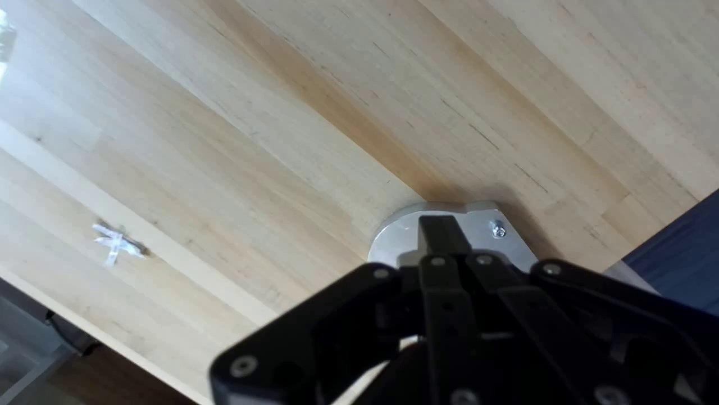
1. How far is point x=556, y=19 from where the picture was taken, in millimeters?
~337 mm
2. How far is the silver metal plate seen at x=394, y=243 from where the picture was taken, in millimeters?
~423 mm
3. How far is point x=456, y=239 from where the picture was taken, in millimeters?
~145 mm
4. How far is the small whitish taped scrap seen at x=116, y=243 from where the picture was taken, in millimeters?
~497 mm
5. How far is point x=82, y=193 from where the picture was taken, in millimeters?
~475 mm
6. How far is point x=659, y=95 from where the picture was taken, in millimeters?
~349 mm
